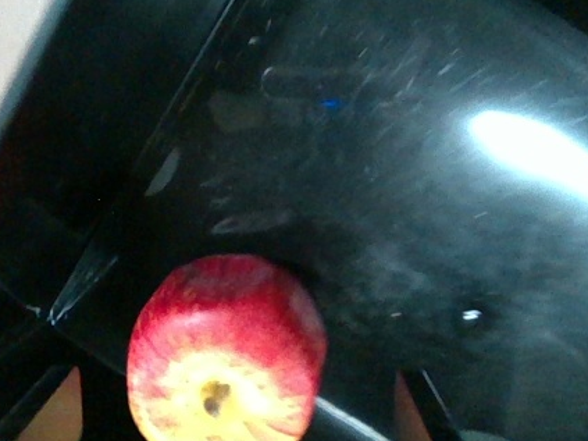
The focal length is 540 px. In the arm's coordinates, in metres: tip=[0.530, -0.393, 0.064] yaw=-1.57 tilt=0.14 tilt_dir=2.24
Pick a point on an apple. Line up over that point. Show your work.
Apple: pixel (225, 361)
Going straight down, the gripper lands at: (241, 388)
Gap right in the image: about -0.005 m
Gap up in the image: about 0.009 m
Image right, in the arm's axes = (cos(yaw), sin(yaw)) = (cos(-1.57), sin(-1.57)) = (0.001, -1.000)
Image up, in the arm's axes = (-sin(yaw), cos(yaw)) = (1.000, 0.001)
Move = gap right * image right + gap up * image up = -0.005 * (0.001, -1.000) + 0.009 * (1.000, 0.001) = (0.009, 0.005) m
Target = tip + move = (0.530, -0.393) + (0.009, 0.005) = (0.539, -0.388) m
Length of the move = sqrt(0.009^2 + 0.005^2) = 0.010 m
Lined up before the move (within 0.02 m)? 0.010 < 0.02, so yes
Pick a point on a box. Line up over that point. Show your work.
Box: pixel (448, 137)
Going straight down, the gripper lands at: (241, 388)
Gap right in the image: about 0.073 m
Gap up in the image: about 0.075 m
Image right, in the arm's axes = (cos(yaw), sin(yaw)) = (cos(-1.57), sin(-1.57)) = (0.001, -1.000)
Image up, in the arm's axes = (-sin(yaw), cos(yaw)) = (1.000, 0.001)
Move = gap right * image right + gap up * image up = 0.073 * (0.001, -1.000) + 0.075 * (1.000, 0.001) = (0.075, -0.073) m
Target = tip + move = (0.530, -0.393) + (0.075, -0.073) = (0.605, -0.466) m
Length of the move = sqrt(0.075^2 + (-0.073)^2) = 0.105 m
Lined up before the move (within 0.02 m)? 0.105 >= 0.02, so no
